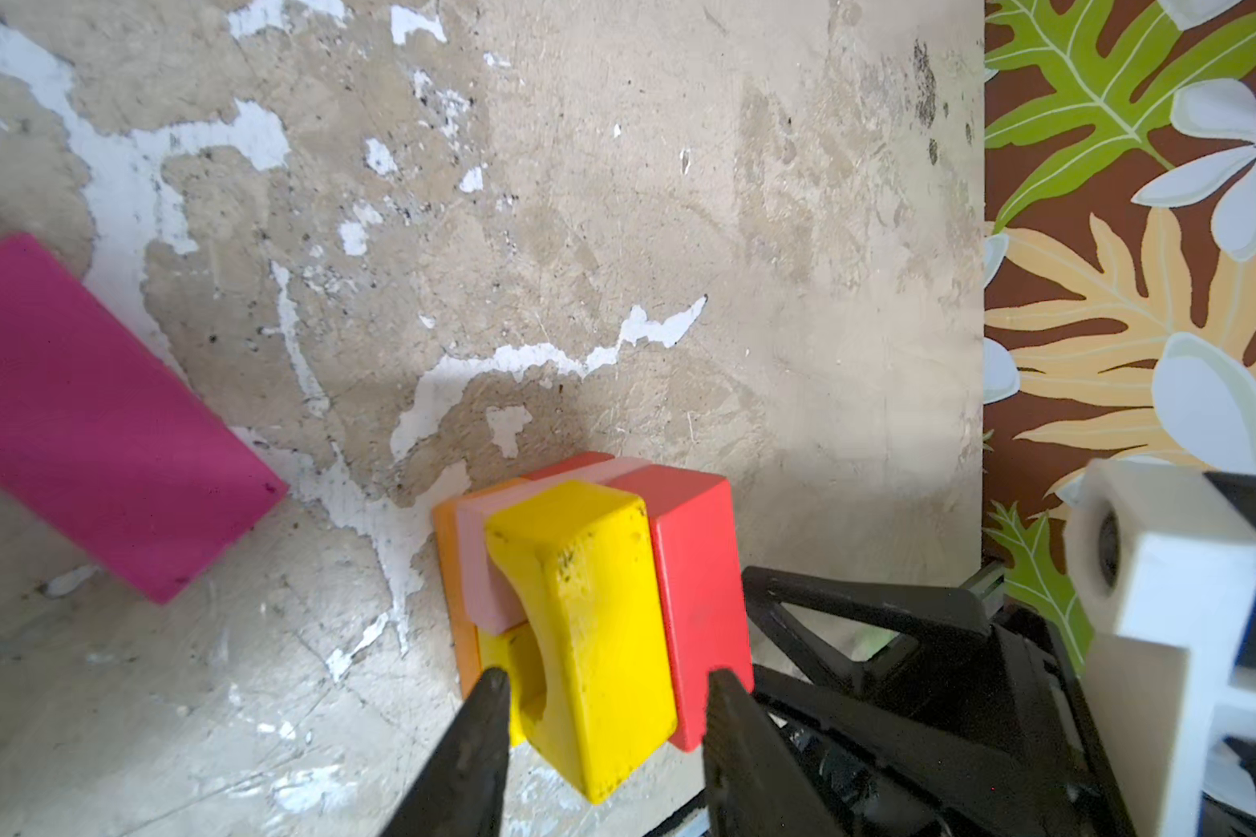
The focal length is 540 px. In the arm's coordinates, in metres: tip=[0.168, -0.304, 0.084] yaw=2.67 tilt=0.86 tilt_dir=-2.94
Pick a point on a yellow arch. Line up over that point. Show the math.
Yellow arch: pixel (583, 623)
Spot straight below the gripper: (419, 600)
Error right in the picture ≈ 0.010 m
Error up in the picture ≈ 0.007 m, ignoring height (the point only appears below the landing spot because of the viewpoint)
Picture right, in the arm's axes = (cos(yaw), sin(yaw)) = (cos(2.67), sin(2.67)) = (-0.891, 0.454)
Picture up, in the arm's axes = (-sin(yaw), cos(yaw)) = (-0.454, -0.891)
Move = error right × picture right + error up × picture up = 0.010 × (-0.891, 0.454) + 0.007 × (-0.454, -0.891) = (-0.012, -0.002) m
Target = tip + move = (0.168, -0.304) + (-0.012, -0.002) = (0.156, -0.306) m
Distance to move = √((-0.012)² + (-0.002)²) = 0.012 m
Lined up before the move (within 0.02 m)? 0.012 < 0.02, so yes
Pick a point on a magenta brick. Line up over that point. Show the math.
Magenta brick: pixel (49, 414)
Spot straight below the gripper: (419, 600)
Error right in the picture ≈ -0.072 m
Error up in the picture ≈ 0.049 m
Picture right, in the arm's axes = (cos(yaw), sin(yaw)) = (cos(2.67), sin(2.67)) = (-0.891, 0.454)
Picture up, in the arm's axes = (-sin(yaw), cos(yaw)) = (-0.454, -0.891)
Move = error right × picture right + error up × picture up = -0.072 × (-0.891, 0.454) + 0.049 × (-0.454, -0.891) = (0.042, -0.076) m
Target = tip + move = (0.168, -0.304) + (0.042, -0.076) = (0.210, -0.380) m
Distance to move = √(0.042² + (-0.076)²) = 0.087 m
Lined up before the move (within 0.02 m)? 0.087 ≥ 0.02, so no
